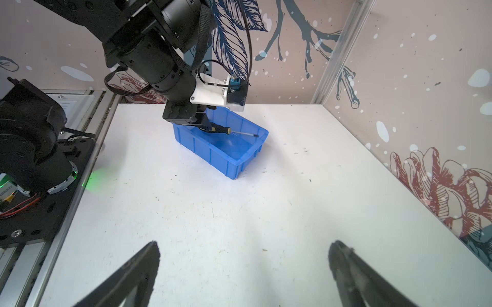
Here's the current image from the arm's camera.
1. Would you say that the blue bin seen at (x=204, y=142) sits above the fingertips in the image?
yes
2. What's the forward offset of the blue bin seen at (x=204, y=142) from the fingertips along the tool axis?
264 mm
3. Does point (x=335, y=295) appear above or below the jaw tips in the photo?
below
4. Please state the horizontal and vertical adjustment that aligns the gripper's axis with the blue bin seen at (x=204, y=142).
81 mm left, then 57 mm down
